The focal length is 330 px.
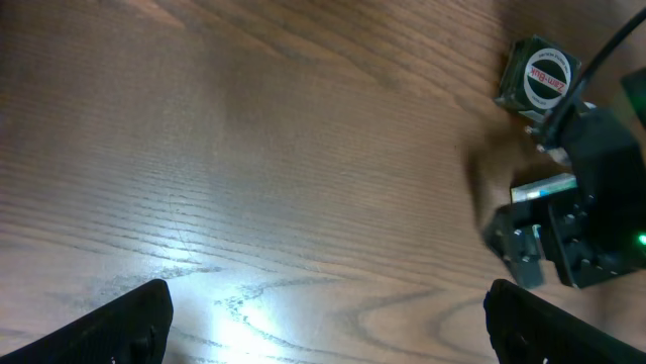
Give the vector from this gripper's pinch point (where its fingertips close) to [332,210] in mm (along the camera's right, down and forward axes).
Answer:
(7, -9, 201)

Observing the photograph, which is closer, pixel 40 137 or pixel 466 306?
pixel 40 137

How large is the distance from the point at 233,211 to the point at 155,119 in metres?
0.093

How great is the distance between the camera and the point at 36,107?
0.228 m

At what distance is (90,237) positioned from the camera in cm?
24.7

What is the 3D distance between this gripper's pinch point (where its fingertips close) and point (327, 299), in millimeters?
225

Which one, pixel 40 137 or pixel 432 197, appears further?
pixel 432 197

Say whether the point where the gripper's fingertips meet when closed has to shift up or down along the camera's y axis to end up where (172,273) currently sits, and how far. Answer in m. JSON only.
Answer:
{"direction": "down", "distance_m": 0.040}

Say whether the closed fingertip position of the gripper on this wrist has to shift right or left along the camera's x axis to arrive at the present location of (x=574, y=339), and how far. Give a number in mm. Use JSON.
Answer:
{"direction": "right", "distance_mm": 49}

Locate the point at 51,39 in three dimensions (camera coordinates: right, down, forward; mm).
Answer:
(-190, -99, 225)

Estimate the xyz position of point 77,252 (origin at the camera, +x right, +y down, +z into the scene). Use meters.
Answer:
(-0.189, 0.052, 0.246)

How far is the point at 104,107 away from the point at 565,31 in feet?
1.434

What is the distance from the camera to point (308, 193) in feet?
0.947

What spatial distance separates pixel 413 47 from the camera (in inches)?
11.65

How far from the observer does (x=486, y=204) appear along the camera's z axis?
34.0 cm

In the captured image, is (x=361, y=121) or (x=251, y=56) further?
(x=361, y=121)

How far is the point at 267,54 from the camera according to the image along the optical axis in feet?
0.866

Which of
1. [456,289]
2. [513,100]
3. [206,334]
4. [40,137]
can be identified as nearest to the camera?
[40,137]

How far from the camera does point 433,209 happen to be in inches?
12.77

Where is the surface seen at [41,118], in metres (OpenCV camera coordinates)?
(-0.201, -0.046, 0.230)

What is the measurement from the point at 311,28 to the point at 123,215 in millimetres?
211

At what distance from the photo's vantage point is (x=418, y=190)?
1.041 feet

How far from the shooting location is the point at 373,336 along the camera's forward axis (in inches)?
12.83

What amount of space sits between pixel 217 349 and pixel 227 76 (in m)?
0.232

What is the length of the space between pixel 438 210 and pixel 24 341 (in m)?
0.360

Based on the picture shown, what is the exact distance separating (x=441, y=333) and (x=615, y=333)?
0.862 ft

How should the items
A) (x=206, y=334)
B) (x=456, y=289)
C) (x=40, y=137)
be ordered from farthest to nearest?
1. (x=456, y=289)
2. (x=206, y=334)
3. (x=40, y=137)
